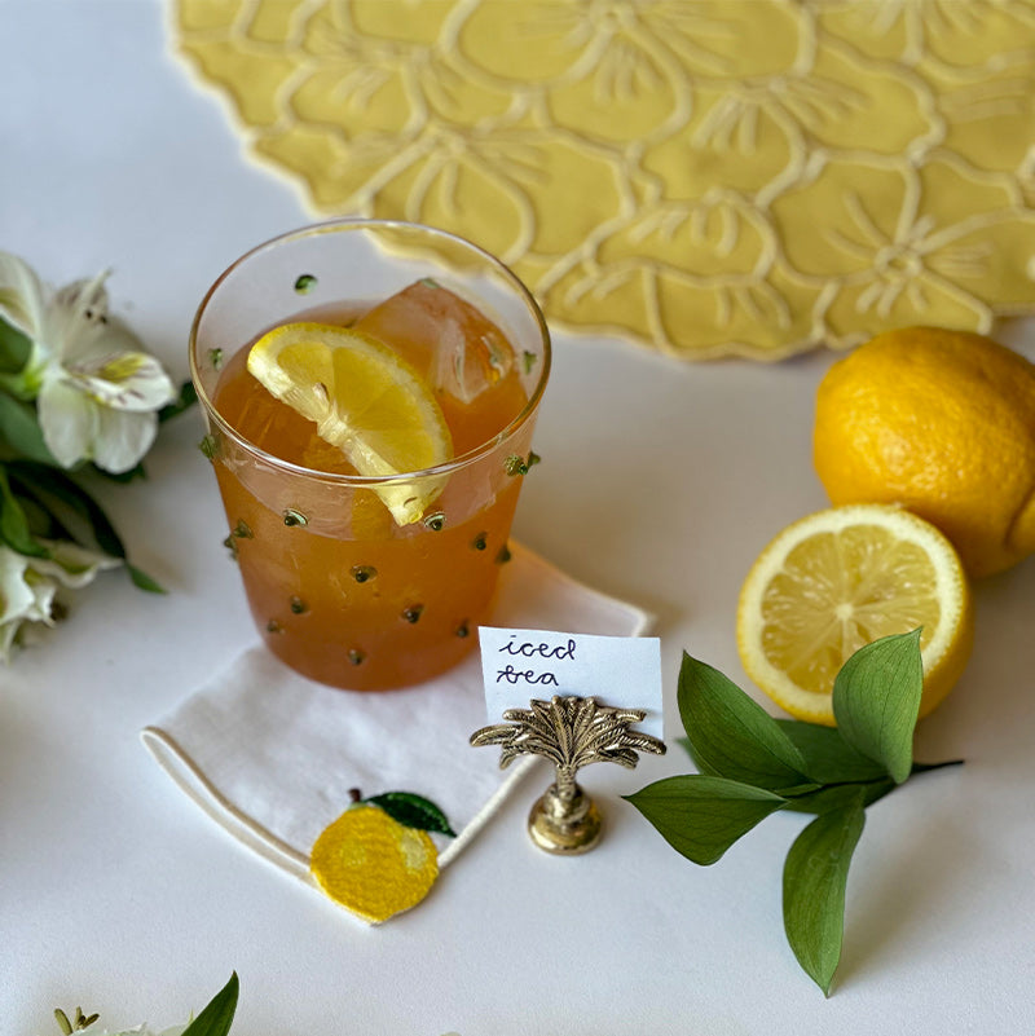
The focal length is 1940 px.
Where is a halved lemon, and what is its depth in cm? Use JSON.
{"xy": [850, 603], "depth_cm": 51.8}
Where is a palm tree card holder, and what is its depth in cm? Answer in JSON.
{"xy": [568, 717], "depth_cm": 46.4}
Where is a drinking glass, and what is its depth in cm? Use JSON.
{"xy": [346, 523], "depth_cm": 47.4}
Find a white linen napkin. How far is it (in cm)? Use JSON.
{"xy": [362, 739], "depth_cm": 52.3}
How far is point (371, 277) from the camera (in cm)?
54.3
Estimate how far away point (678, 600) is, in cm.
55.9
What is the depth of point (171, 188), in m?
0.67
